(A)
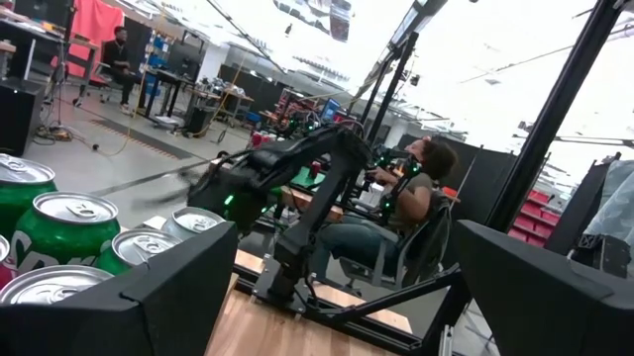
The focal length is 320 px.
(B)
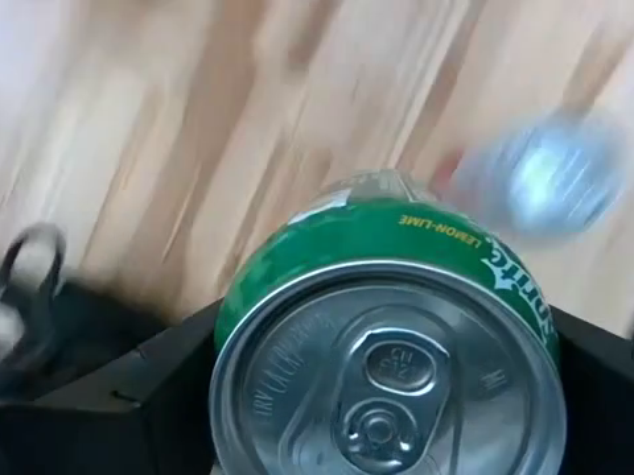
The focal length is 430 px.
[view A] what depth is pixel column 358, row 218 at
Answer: 6.7 feet
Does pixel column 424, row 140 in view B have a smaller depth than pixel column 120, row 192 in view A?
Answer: yes
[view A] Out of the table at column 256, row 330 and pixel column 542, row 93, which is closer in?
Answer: the table at column 256, row 330
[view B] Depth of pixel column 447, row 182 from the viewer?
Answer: 1.0 feet
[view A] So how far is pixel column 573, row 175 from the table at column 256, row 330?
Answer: 17.8 feet
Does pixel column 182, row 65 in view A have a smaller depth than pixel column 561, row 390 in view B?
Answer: no
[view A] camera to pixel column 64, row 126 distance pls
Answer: 12.3 feet
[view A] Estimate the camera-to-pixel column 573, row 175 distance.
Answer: 14.8 feet
